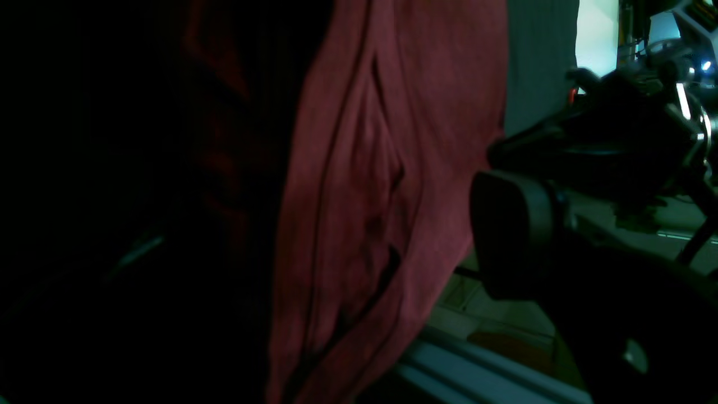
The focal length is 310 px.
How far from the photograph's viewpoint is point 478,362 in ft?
0.794

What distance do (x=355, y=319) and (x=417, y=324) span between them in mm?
39

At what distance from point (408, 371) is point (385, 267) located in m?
0.167

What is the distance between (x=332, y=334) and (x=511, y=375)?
0.641 feet

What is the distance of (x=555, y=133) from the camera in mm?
185

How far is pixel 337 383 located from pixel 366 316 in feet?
0.078

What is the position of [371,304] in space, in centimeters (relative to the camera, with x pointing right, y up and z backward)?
(0.3, -3.7, -11.4)

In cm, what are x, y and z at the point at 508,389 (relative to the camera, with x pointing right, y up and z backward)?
(10.5, -13.4, -22.1)

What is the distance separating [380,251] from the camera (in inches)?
4.70

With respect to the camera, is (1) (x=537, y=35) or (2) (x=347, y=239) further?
(1) (x=537, y=35)

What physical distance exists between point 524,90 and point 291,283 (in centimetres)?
37.3

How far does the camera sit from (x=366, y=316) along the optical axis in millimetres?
111

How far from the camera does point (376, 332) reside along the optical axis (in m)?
0.114

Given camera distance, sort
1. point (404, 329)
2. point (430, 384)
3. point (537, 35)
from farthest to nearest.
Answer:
point (537, 35) → point (430, 384) → point (404, 329)

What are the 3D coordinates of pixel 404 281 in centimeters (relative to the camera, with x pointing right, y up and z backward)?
(1.7, -3.3, -13.1)

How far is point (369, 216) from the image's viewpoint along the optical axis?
11.4 cm

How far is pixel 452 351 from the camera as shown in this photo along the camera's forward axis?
9.99 inches

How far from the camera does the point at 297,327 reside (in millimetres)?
95

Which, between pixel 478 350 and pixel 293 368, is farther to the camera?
pixel 478 350

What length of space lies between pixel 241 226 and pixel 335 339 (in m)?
0.049

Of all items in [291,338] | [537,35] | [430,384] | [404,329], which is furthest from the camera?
[537,35]

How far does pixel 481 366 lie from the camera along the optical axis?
239mm

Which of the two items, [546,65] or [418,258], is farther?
[546,65]
